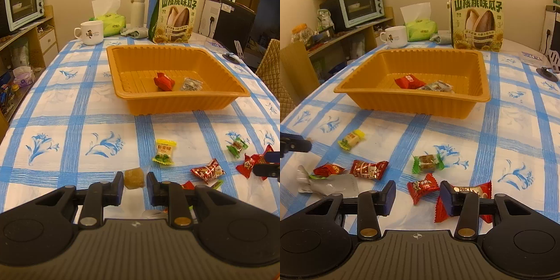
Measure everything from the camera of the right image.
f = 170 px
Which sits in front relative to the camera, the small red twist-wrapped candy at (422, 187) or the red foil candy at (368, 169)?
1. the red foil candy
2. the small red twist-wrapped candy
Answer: 2
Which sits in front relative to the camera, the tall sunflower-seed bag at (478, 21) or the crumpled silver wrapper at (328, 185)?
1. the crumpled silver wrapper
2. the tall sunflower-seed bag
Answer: 1
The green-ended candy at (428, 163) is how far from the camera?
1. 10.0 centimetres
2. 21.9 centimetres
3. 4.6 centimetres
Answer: 2
